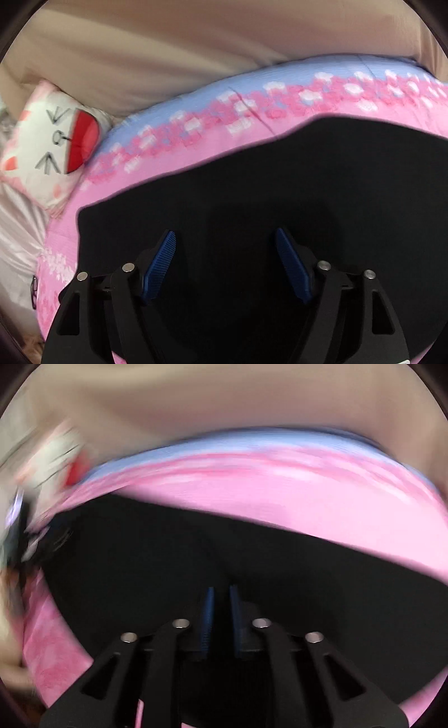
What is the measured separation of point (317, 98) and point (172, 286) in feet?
0.959

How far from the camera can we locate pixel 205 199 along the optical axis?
0.485 ft

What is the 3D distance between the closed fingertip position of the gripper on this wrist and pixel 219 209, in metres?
0.021

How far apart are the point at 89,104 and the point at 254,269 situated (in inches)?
23.24

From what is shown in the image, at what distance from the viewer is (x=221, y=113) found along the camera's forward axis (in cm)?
26.3

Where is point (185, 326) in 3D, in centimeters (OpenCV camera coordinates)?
(-2.9, 10.4, 9.7)

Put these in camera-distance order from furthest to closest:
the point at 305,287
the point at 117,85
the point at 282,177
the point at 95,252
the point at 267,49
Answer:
the point at 117,85 → the point at 267,49 → the point at 95,252 → the point at 282,177 → the point at 305,287

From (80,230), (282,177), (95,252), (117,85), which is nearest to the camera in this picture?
(282,177)

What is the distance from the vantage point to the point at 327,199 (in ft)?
0.370

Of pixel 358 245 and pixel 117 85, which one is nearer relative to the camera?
pixel 358 245

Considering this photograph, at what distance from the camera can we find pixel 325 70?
243mm

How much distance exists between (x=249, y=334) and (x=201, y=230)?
0.089 metres

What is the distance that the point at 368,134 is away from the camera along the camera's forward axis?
117 millimetres

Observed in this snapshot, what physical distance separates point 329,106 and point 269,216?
0.606 feet

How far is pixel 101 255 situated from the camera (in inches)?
6.20

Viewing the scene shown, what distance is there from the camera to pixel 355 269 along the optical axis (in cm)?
8.2

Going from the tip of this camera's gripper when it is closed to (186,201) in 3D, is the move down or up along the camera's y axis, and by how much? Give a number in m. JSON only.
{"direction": "up", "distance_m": 0.023}

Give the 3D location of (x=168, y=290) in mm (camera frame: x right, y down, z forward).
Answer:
(-45, 83, 118)

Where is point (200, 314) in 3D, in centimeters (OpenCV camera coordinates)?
(-1.8, 9.2, 10.1)

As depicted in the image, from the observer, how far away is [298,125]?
0.188 metres

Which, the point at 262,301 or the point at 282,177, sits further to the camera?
the point at 282,177

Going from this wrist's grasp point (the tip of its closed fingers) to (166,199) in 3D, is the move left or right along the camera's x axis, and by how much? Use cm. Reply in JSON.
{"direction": "left", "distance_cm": 5.7}

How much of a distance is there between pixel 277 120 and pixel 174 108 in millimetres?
254

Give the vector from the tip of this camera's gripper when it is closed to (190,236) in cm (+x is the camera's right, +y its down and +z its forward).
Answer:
(-2.8, 0.5, 0.6)

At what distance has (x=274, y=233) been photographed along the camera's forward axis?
0.382ft

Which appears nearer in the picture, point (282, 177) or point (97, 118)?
point (282, 177)
